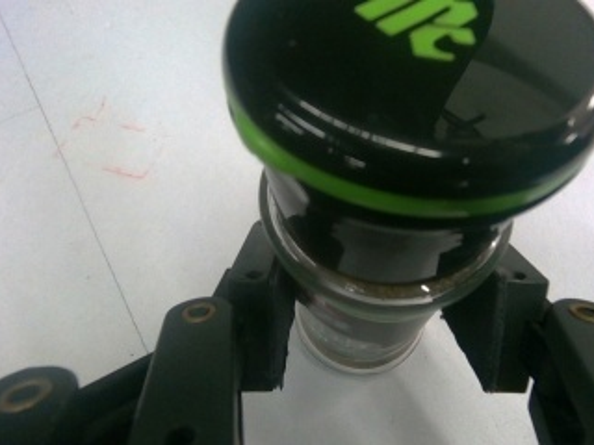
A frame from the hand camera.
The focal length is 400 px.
The surface at x=71, y=316 sits 14.2 cm from the camera.
The surface at x=192, y=253 sits 15.0 cm from the camera.
The surface at x=193, y=193 sits 16.2 cm from the camera.
